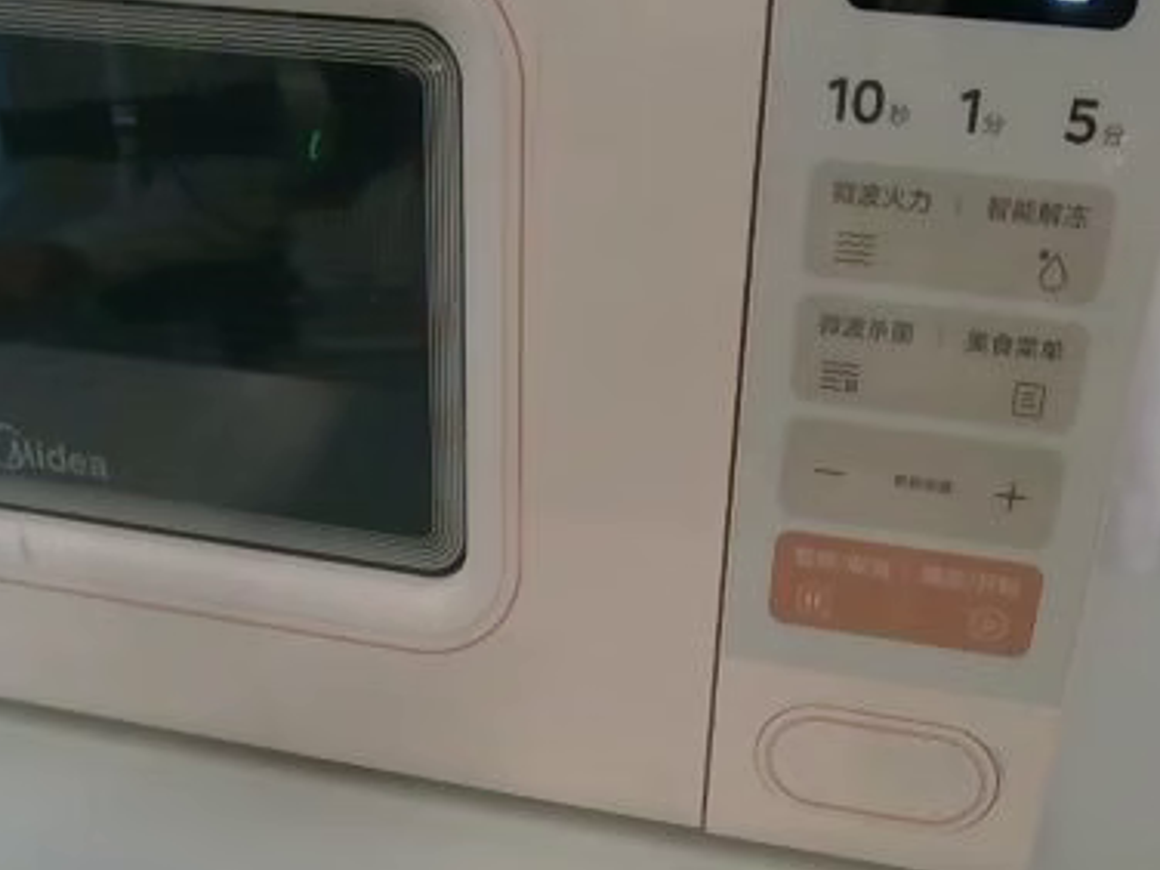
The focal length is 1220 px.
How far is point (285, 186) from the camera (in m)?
0.268
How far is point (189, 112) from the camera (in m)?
0.265
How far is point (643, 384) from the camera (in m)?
0.265
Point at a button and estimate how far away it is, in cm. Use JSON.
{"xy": [822, 757], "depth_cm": 29.3}
